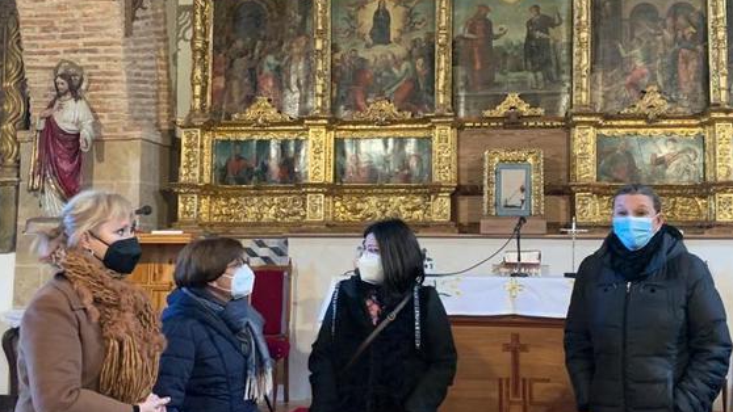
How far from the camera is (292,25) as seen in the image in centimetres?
914

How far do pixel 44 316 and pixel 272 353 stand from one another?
5061 millimetres

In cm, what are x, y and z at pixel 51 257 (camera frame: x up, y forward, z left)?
(-14, 258, 86)

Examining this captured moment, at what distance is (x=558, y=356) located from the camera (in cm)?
563

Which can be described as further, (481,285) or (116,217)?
(481,285)

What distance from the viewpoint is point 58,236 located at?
261 cm

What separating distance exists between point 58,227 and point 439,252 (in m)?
5.85

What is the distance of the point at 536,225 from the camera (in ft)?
25.8

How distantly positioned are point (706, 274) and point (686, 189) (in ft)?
17.6

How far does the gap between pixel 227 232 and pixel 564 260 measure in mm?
3225

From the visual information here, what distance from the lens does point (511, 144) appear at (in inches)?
343

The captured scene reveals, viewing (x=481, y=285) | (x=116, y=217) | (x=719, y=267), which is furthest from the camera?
(x=719, y=267)

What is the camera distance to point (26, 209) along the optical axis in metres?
9.01

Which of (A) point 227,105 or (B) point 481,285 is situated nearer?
(B) point 481,285

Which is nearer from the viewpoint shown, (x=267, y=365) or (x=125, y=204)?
(x=125, y=204)

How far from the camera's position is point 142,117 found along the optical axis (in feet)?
30.1

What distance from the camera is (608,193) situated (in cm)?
836

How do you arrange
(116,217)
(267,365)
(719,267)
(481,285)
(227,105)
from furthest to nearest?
1. (227,105)
2. (719,267)
3. (481,285)
4. (267,365)
5. (116,217)

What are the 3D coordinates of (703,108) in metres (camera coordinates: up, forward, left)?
(0.91, 8.32, -3.14)

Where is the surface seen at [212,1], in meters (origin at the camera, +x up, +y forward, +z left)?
(2.04, 9.19, 1.53)

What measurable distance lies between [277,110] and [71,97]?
75.2 inches

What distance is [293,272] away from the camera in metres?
8.54

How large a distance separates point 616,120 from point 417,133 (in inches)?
74.4
